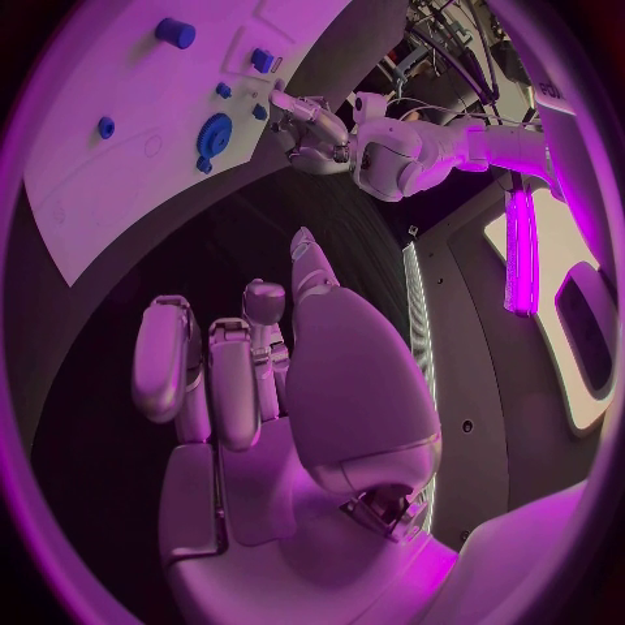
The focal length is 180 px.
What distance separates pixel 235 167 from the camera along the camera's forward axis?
0.324 meters

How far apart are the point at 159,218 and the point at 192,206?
0.086m

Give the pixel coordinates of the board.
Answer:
[119, 169]

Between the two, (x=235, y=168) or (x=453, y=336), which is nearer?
(x=235, y=168)

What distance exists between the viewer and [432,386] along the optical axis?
1.147 m

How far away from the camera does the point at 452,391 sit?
1001 millimetres

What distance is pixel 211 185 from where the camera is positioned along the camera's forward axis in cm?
29.8

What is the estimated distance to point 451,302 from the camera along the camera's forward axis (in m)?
1.427

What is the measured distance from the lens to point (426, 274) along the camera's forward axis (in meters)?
1.929

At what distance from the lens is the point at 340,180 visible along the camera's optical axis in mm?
1768

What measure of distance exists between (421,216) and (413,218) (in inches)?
5.70

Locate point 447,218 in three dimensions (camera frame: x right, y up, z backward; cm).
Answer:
(230.4, 125.1, -219.3)

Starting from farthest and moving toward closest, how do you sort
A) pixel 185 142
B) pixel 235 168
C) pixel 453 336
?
1. pixel 453 336
2. pixel 235 168
3. pixel 185 142

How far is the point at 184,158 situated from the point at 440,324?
6.309ft

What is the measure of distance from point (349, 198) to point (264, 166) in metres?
1.528

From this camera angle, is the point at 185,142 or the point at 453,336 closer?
the point at 185,142

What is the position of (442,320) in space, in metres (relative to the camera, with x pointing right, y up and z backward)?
(1.306, -0.065, -1.411)

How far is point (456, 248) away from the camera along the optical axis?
1.726 m
